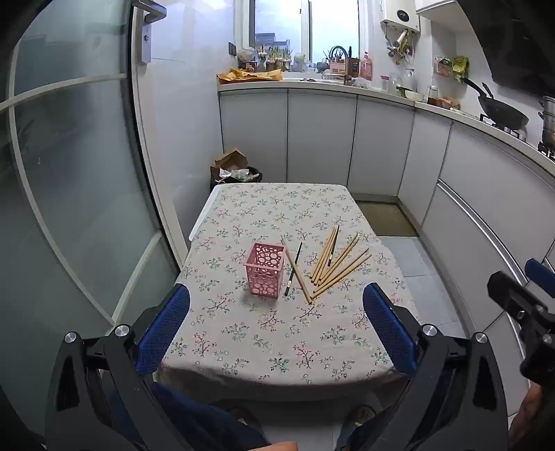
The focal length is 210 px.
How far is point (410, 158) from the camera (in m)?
1.165
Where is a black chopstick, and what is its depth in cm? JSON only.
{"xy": [290, 281], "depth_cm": 51.9}
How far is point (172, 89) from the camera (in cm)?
60.1
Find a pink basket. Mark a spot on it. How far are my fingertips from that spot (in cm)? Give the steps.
Where the fingertips would meet: pixel (277, 283), depth: about 13.1 cm
Pink basket: pixel (269, 279), depth: about 44.7 cm
Ahead = object depth - fingertip depth = 44.7 - 13.1 = 31.6 cm
Right of the fingertips: about -1.8 cm
Down from the fingertips: about 7.6 cm
Distance = sqrt(ahead^2 + right^2 + down^2) = sqrt(31.6^2 + (-1.8)^2 + 7.6^2) = 32.6 cm
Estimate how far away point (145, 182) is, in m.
0.390
